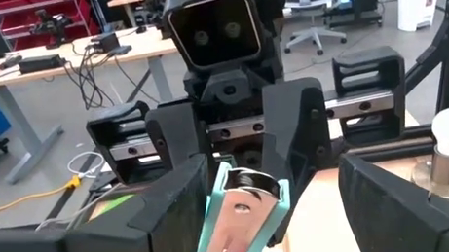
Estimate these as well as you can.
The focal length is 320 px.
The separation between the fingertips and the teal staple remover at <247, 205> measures 21 mm.
